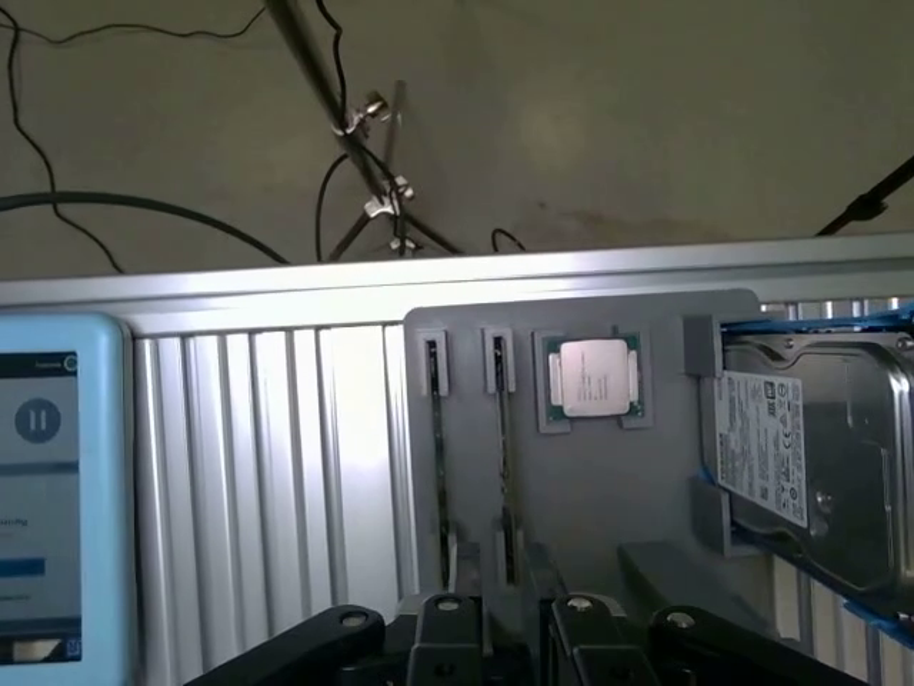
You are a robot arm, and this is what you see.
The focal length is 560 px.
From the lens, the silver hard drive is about 22.0 centimetres away.
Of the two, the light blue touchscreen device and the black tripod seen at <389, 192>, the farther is the black tripod.
